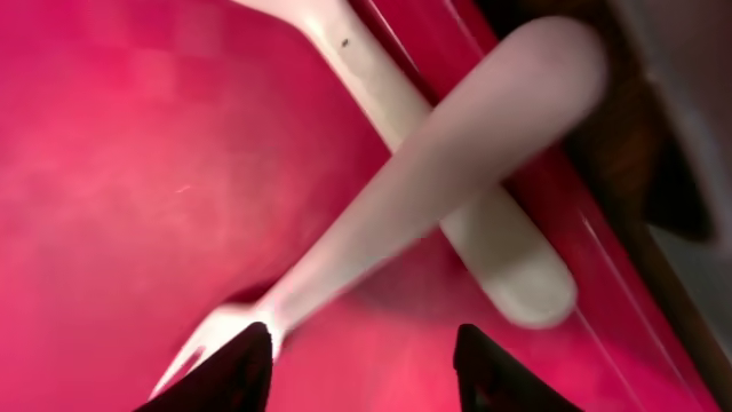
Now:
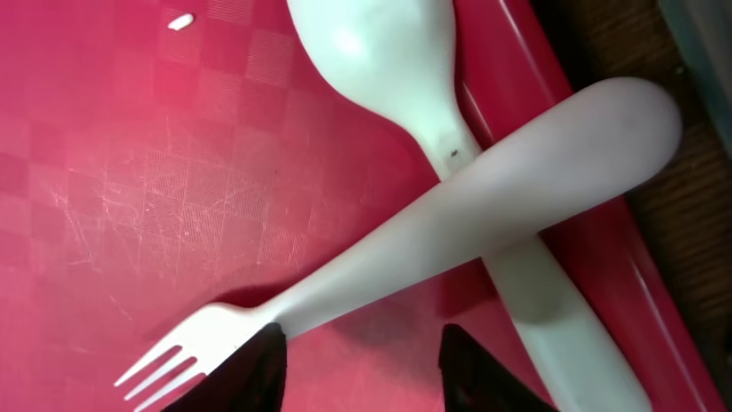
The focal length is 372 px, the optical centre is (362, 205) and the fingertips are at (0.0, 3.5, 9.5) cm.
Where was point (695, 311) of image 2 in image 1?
[616, 187]
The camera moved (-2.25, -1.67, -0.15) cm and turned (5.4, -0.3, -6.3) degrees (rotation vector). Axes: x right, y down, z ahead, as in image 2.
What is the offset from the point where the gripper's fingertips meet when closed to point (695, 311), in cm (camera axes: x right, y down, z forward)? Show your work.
Same point in image 1: (616, 187)
Lens distortion: small
Corrected for the turn = (616, 187) rotated by (-5.4, 0.3, 6.3) degrees = (618, 250)
Shift in x = 618 - 695 = -77 px
Pixels from centre = 618 - 362 = 256 px
Depth = (focal length * move right - pixels from centre * move ahead) / shift = (372 * (-2.25) - 256 * (-0.15)) / (-77) = (-837 - (-38.4)) / (-77) = -798.6 / (-77) = 10.4 cm
Right of the camera = (x - centre x) * depth / focal length = (695 - 362) * 10.4 / 372 = 9.3 cm
Down from the camera = (y - centre y) * depth / focal length = (311 - 205) * 10.4 / 372 = 3.0 cm
Offset = (right, down, depth) - fingertips = (9.3, 3.0, 10.4) - (0.0, 3.5, 9.5) = (9.3, -0.5, 0.9) cm
Is that point where the fingertips would close? no
